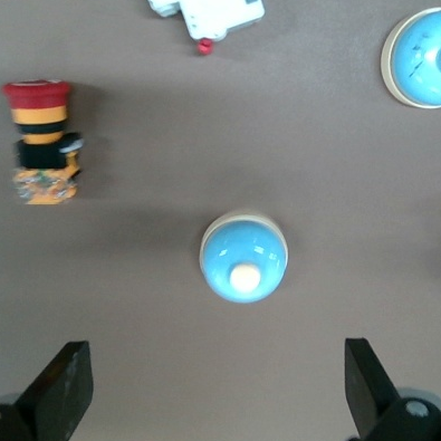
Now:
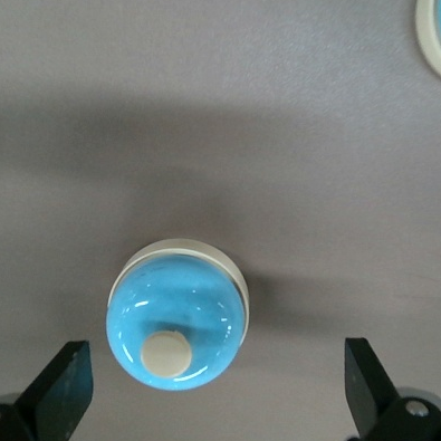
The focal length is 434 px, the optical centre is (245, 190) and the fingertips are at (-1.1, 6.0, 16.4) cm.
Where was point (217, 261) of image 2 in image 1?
[266, 223]
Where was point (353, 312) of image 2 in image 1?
[350, 248]
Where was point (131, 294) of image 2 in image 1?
[218, 246]
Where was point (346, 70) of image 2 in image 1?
[339, 100]
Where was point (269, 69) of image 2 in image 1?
[292, 103]
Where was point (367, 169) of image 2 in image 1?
[355, 159]
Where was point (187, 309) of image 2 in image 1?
[253, 252]
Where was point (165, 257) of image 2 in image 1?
[236, 223]
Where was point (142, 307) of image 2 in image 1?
[224, 253]
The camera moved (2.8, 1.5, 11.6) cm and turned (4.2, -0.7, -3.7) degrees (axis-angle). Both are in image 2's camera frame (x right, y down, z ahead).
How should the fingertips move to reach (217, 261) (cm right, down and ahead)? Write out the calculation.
Same point in image 1: (266, 223)
Lens distortion: small
Without the rotation = (266, 223) rotated by (-4.2, 0.7, 3.7) degrees = (268, 257)
Disparity in x = 268 - 217 = 51 px
Pixels from centre = 268 - 245 = 23 px
Depth = (focal length * move right - pixels from centre * move ahead) / disparity = (434 * 2.8 - 23 * 11.6) / 51 = (1215.2 - 266.8) / 51 = 948.4 / 51 = 18.6 cm
Right of the camera = (x - centre x) * depth / focal length = (217 - 245) * 18.6 / 434 = -1.2 cm
Down from the camera = (y - centre y) * depth / focal length = (261 - 190) * 18.6 / 434 = 3.0 cm
From the fingertips = (right, down, depth) - fingertips = (-1.2, 3.0, 18.6) - (-1.1, 6.0, 16.4) = (-0.1, -3.0, 2.2) cm
Is that point where the fingertips would close? no
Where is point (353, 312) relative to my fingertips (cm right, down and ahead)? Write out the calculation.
Same point in image 1: (350, 248)
Lens distortion: small
Without the rotation = (350, 248) rotated by (-4.2, 0.7, 3.7) degrees = (352, 288)
Disparity in y = 288 - 312 = -24 px
Pixels from centre = 288 - 190 = 98 px
Depth = (focal length * move down - pixels from centre * move ahead) / disparity = (434 * 1.5 - 98 * 11.6) / (-24) = (651 - 1136.8) / (-24) = -485.8 / (-24) = 20.2 cm
Right of the camera = (x - centre x) * depth / focal length = (353 - 245) * 20.2 / 434 = 5.0 cm
Down from the camera = (y - centre y) * depth / focal length = (312 - 190) * 20.2 / 434 = 5.7 cm
From the fingertips = (right, down, depth) - fingertips = (5.0, 5.7, 20.2) - (-1.1, 6.0, 16.4) = (6.1, -0.3, 3.8) cm
Is that point where the fingertips would close? no
